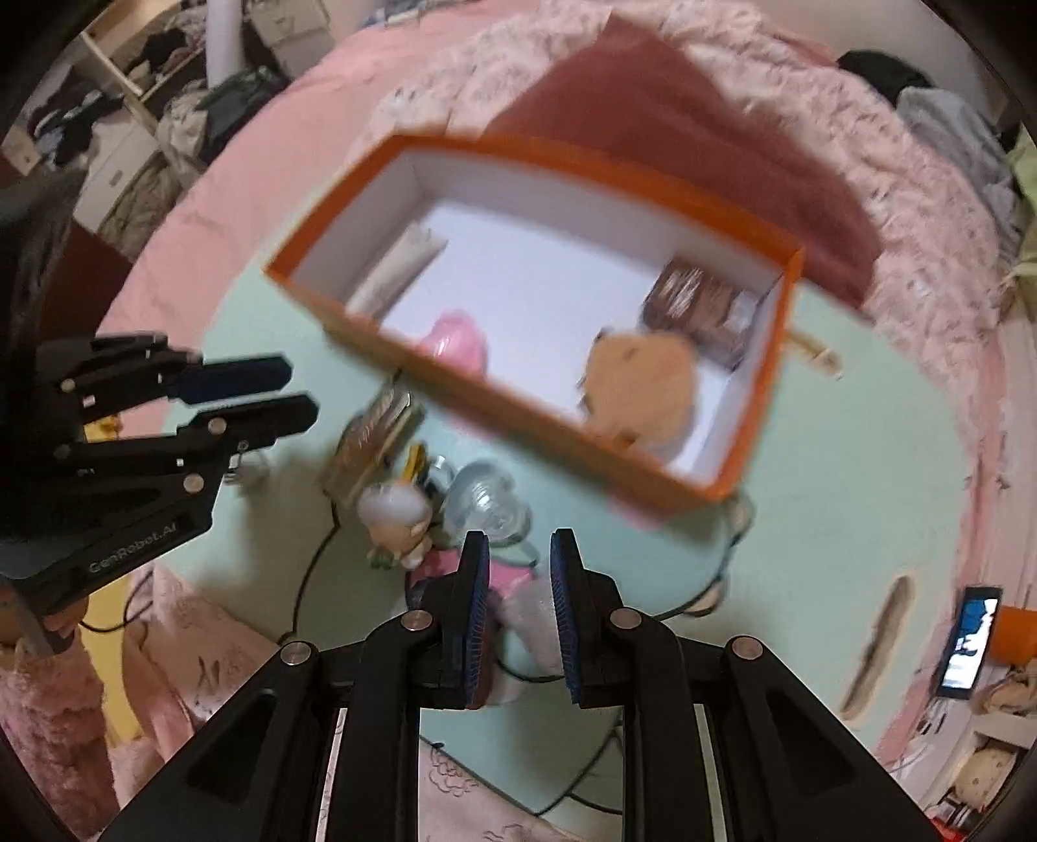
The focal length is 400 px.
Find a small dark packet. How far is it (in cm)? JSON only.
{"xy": [693, 302], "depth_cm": 17.5}
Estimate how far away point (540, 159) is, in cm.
17.3
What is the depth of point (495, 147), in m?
0.177
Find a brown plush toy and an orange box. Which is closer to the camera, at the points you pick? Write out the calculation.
Brown plush toy: at (639, 378), depth ≈ 16.6 cm
Orange box: at (559, 238), depth ≈ 21.8 cm
Compare the depths: 16.6 < 21.8
Closer: brown plush toy
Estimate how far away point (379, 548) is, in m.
0.163
